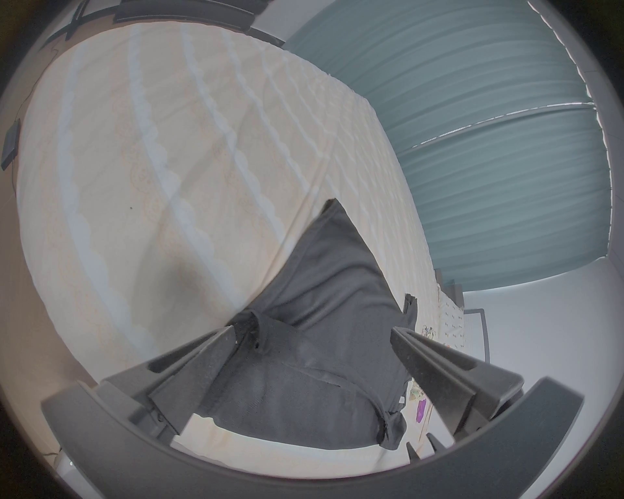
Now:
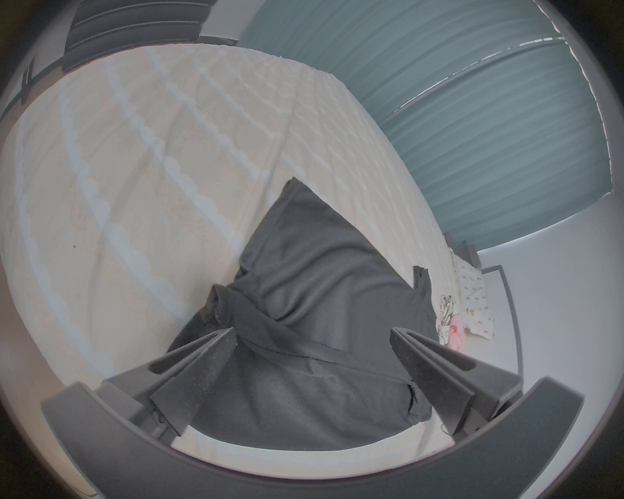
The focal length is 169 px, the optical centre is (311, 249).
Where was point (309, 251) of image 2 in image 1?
[336, 264]
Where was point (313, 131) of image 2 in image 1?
[348, 156]
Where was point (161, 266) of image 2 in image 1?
[223, 251]
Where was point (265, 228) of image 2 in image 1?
[309, 237]
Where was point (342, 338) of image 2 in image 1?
[347, 342]
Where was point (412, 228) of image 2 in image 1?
[410, 259]
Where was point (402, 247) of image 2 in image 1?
[399, 274]
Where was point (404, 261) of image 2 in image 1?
[399, 287]
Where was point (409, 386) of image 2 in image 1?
[386, 399]
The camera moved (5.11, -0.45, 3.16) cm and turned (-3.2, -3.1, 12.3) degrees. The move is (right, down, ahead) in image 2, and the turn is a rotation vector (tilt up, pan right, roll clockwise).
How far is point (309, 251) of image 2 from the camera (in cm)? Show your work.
In image 1: (336, 264)
Lens distortion: small
Without the rotation = (336, 264) rotated by (3.2, 3.1, -12.3) degrees = (347, 248)
Shift in x = 347 − 309 = 38 px
Pixels from centre = 347 − 311 = 36 px
Depth = (focal length × move right − pixels from centre × move ahead) ÷ shift = (169 × 5.11 − 36 × 3.16) ÷ 38 = (863.59 − 113.76) ÷ 38 = 749.83 ÷ 38 = 19.7 cm
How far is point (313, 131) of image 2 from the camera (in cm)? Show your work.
In image 1: (348, 156)
Lens distortion: too large to triangulate
Depth ≈ 31.2 cm
